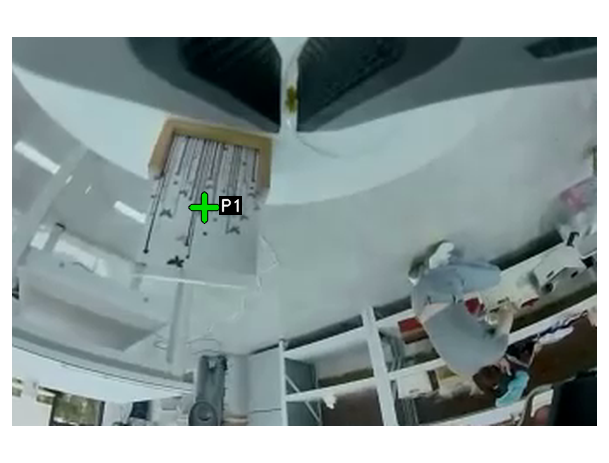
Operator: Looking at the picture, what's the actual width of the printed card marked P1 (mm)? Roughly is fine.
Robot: I'd estimate 89mm.
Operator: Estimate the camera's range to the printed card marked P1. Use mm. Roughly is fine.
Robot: It's roughly 203mm from the lens.
